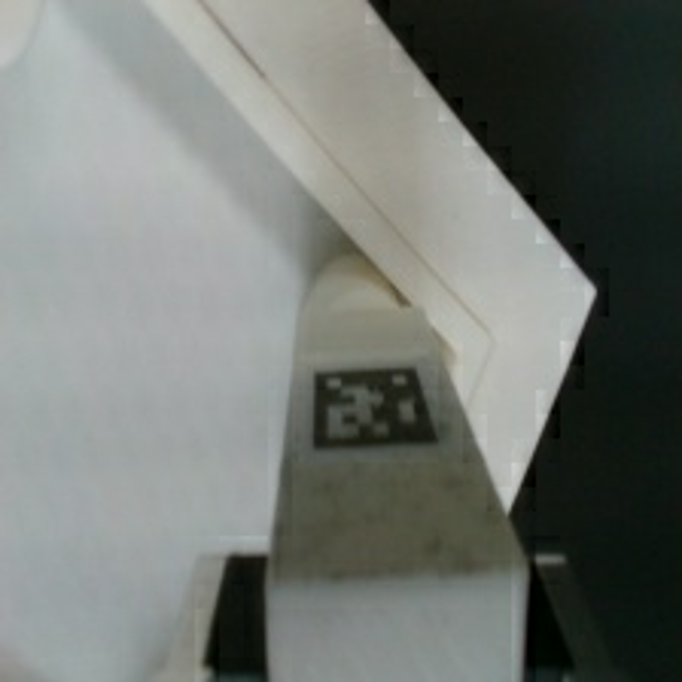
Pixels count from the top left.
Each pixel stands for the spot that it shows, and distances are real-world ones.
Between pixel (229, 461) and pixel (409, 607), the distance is 4.0 inches.
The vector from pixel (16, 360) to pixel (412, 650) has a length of 5.2 inches.
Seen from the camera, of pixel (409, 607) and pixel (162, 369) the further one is pixel (162, 369).
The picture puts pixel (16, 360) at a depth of 5.6 inches.
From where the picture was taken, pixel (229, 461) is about 6.0 inches away.
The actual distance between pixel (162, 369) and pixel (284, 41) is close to 2.8 inches.
